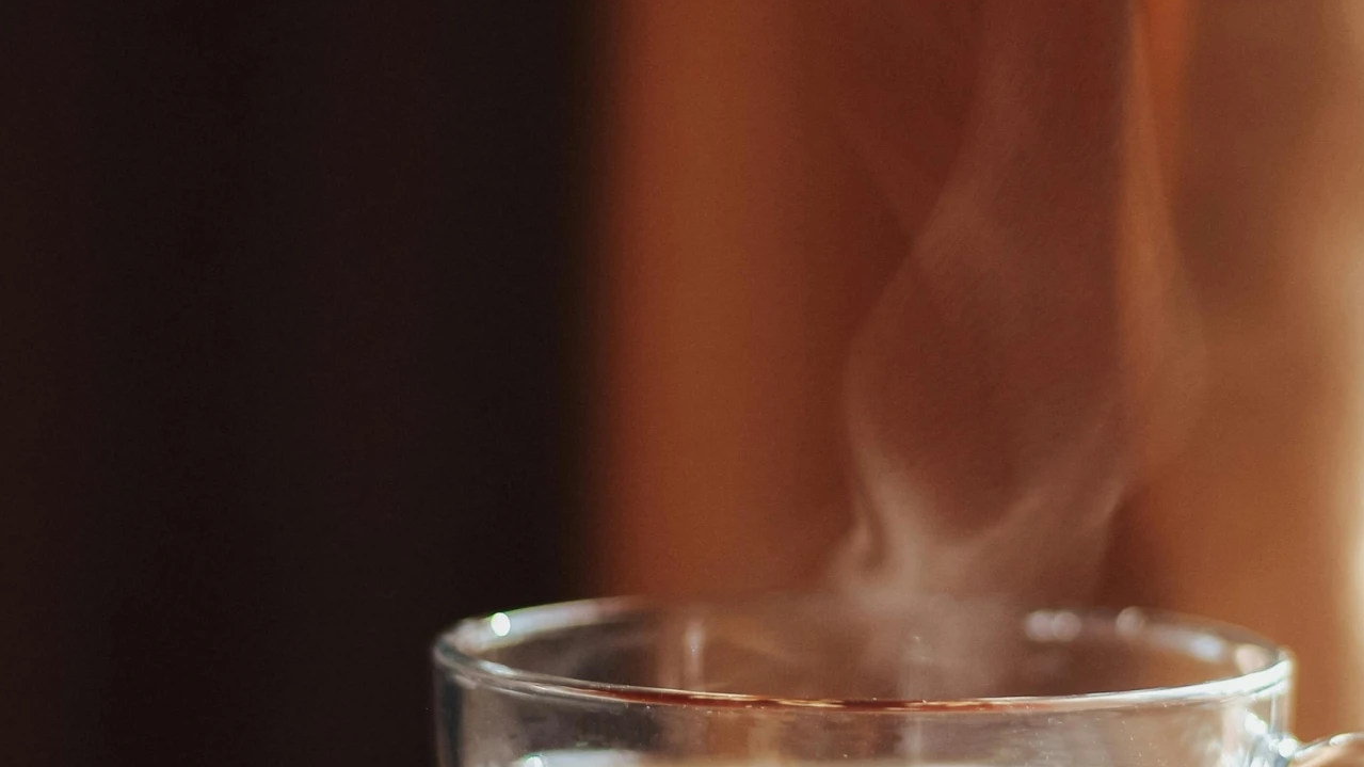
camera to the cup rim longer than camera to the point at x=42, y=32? nope
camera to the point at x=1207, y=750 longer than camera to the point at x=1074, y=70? nope
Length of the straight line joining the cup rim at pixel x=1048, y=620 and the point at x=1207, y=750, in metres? 0.057m
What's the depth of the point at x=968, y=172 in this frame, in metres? 0.498m
